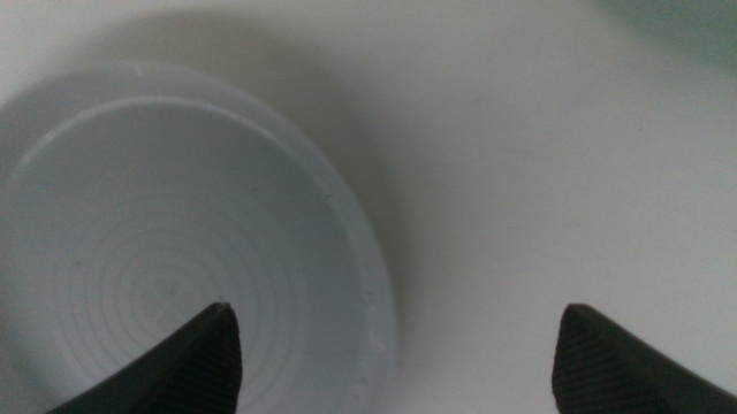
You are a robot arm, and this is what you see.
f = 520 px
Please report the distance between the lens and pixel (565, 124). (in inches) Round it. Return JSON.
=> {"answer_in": 7}
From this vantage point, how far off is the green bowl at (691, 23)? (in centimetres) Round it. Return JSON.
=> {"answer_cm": 17}
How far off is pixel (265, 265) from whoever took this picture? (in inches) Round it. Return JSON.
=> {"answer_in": 8}
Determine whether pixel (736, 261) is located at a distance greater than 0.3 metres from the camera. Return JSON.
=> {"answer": false}
